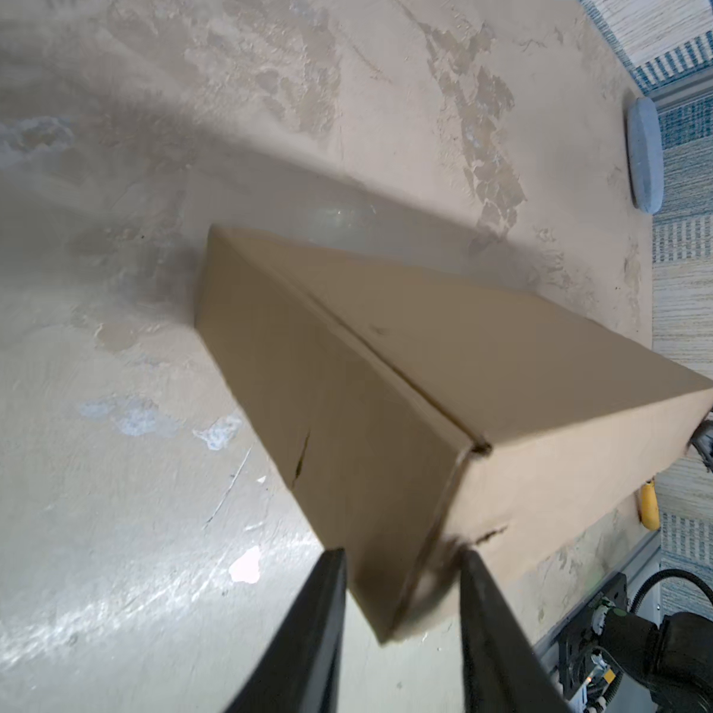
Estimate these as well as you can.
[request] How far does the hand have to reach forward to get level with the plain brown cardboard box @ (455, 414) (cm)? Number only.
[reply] 0.9
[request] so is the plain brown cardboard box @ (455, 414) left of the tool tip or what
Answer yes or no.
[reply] No.
